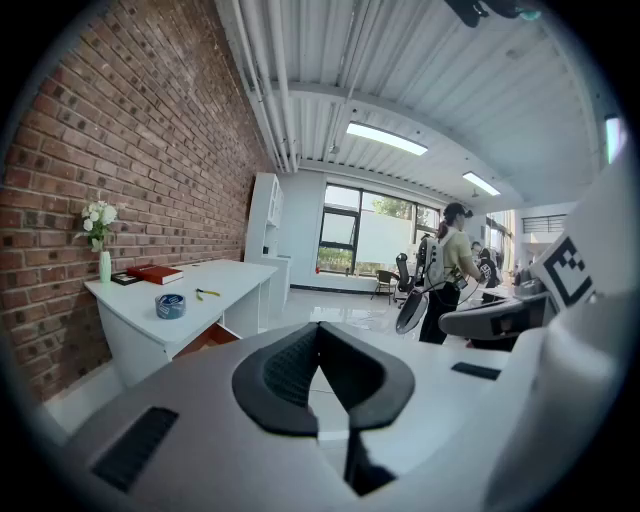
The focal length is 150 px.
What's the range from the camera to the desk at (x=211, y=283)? approx. 0.65 meters
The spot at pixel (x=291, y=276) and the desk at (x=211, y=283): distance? approx. 2.55 meters
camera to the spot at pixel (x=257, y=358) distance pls approx. 0.06 meters
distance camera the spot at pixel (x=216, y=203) approx. 1.17 meters
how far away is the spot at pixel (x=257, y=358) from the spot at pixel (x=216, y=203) approx. 1.50 meters
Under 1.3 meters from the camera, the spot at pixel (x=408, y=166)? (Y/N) N
